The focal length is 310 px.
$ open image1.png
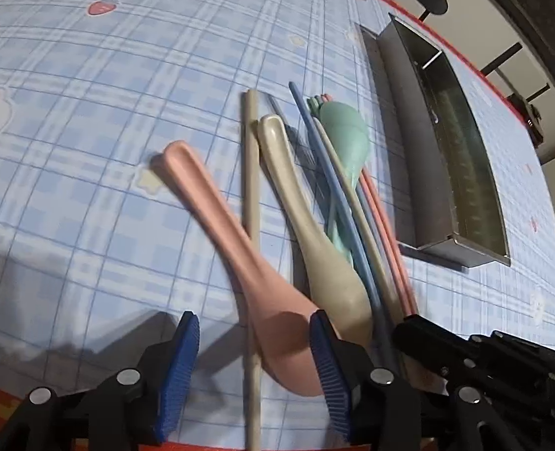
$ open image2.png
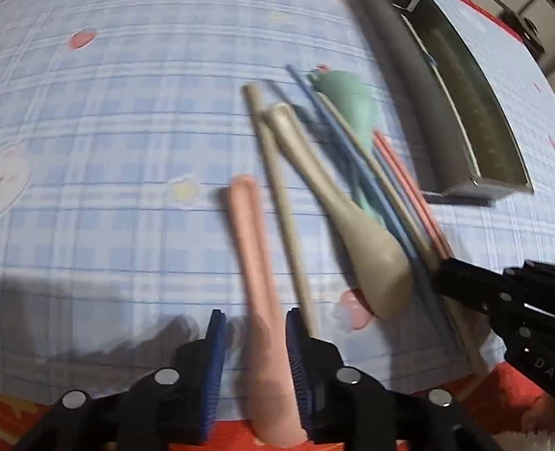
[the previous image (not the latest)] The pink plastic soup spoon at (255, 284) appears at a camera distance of 13.9cm.
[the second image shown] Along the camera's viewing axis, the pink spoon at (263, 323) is 14.9cm out.
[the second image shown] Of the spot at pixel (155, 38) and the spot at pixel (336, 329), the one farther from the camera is the spot at pixel (155, 38).
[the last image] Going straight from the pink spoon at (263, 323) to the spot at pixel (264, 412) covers 4.7cm.
